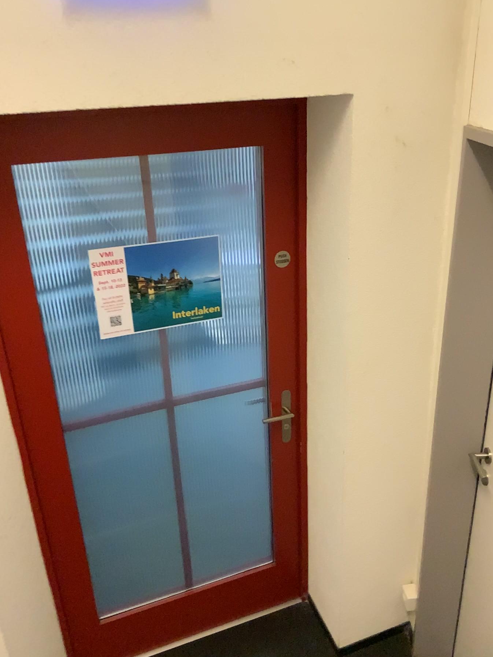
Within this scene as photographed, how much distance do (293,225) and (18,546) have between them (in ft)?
4.48

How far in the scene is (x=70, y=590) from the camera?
219 centimetres

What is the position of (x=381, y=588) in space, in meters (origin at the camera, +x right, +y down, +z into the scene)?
(0.54, 1.04, 2.34)

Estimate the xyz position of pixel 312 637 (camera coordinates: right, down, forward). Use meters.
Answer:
(0.28, 1.30, 2.47)

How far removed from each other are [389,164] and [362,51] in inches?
12.3

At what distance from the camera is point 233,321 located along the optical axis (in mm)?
2074

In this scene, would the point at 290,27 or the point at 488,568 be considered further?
the point at 488,568

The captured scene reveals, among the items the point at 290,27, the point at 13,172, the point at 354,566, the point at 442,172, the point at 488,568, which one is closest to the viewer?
the point at 290,27

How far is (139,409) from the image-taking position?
2.08m

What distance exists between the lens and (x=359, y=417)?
1.98 m

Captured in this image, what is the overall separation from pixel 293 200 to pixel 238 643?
1828 mm

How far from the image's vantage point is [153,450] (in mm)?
2176

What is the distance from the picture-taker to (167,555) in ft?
7.87

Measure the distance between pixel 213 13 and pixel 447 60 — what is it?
0.69 metres

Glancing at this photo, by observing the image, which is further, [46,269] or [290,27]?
[46,269]

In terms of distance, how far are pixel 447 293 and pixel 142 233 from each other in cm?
96

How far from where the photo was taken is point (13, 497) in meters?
1.82

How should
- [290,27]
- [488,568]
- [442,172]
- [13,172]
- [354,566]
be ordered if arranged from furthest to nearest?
[354,566] > [488,568] > [442,172] > [13,172] > [290,27]

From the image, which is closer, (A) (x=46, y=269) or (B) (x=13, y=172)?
(B) (x=13, y=172)

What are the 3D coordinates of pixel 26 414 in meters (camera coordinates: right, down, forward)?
(-0.70, 0.27, 1.87)

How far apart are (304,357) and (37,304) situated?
94cm

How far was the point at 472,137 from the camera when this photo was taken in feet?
4.89

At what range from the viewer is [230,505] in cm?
237
